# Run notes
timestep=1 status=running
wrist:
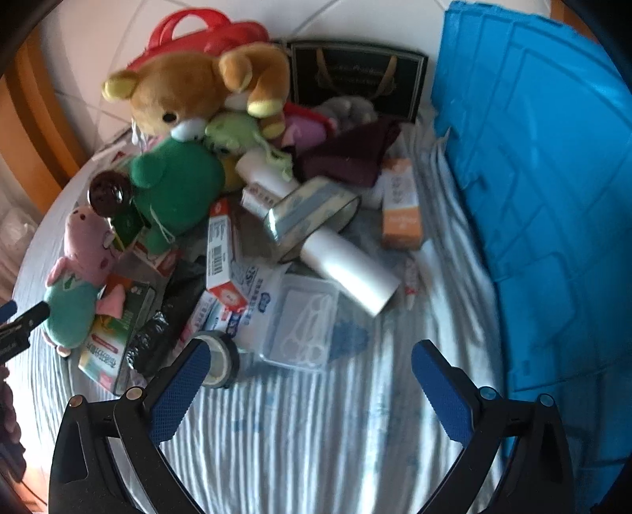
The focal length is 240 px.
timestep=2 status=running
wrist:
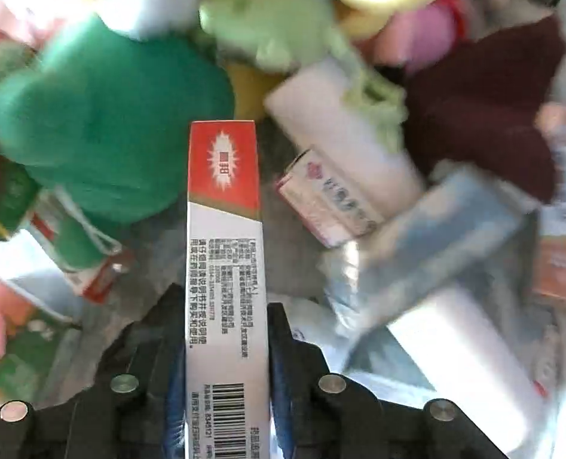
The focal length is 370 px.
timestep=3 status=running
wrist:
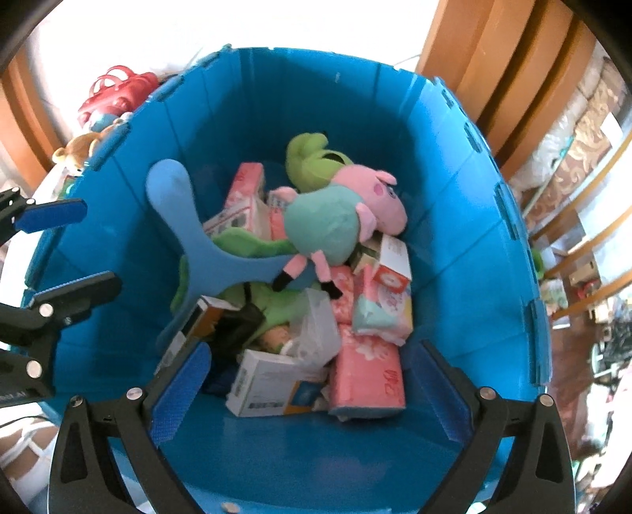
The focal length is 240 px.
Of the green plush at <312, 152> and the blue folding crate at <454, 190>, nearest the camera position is the blue folding crate.
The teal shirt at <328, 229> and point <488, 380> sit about 0.225 metres from each other.
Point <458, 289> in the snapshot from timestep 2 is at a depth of 0.164 metres.
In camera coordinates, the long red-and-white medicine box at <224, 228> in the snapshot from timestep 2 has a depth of 0.109 metres.
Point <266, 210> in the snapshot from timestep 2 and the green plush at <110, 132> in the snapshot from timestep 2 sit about 0.104 metres from each other.
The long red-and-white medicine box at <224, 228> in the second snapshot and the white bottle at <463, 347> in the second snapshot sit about 0.127 metres from each other.
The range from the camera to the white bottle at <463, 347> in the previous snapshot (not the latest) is 0.155 metres.
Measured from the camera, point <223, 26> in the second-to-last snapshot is 0.130 metres away.
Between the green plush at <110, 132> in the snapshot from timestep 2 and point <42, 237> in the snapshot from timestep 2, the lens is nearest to the green plush at <110, 132> in the snapshot from timestep 2.
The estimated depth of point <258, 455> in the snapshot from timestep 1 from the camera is 0.161 metres.
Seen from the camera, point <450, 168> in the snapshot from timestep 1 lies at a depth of 0.290 metres.
